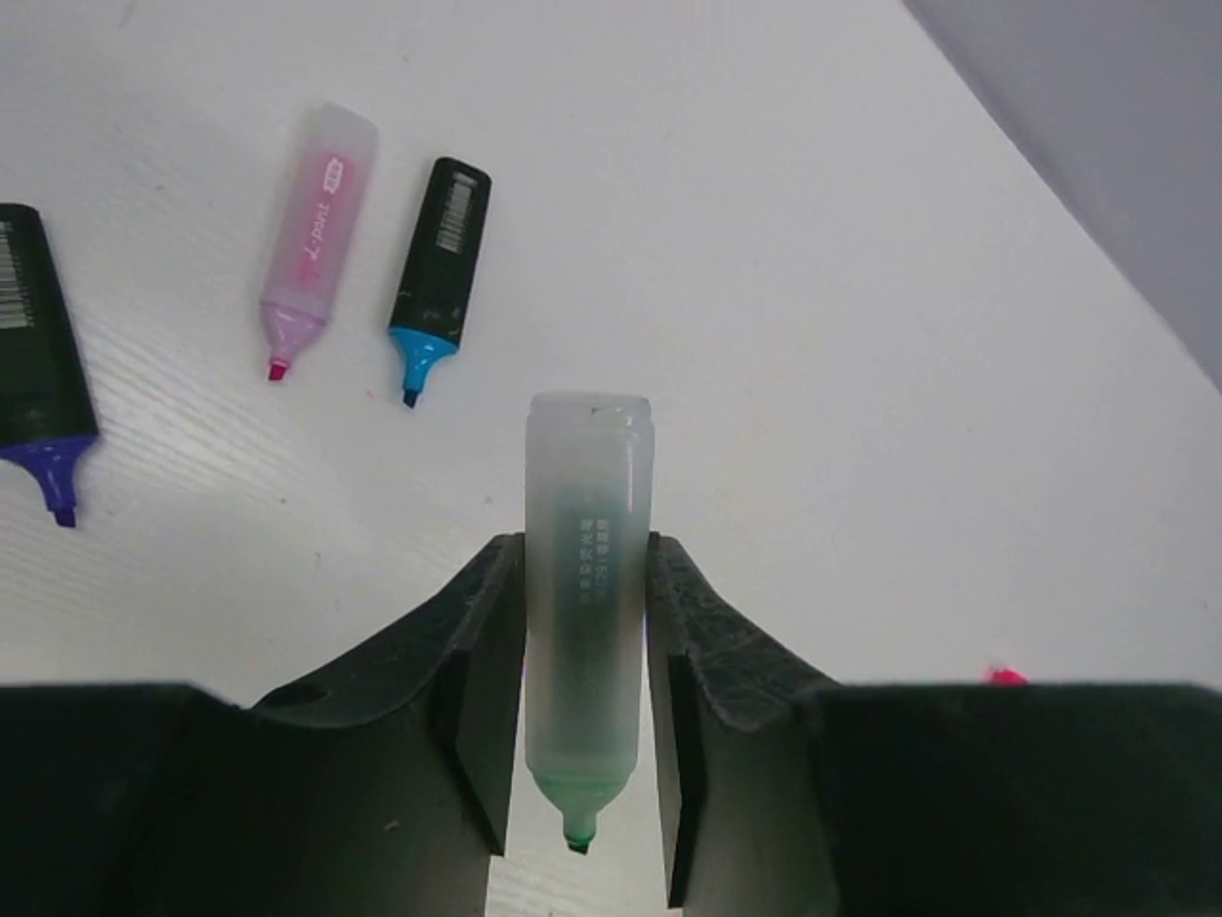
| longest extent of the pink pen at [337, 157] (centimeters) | 11 |
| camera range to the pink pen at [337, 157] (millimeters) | 269 |
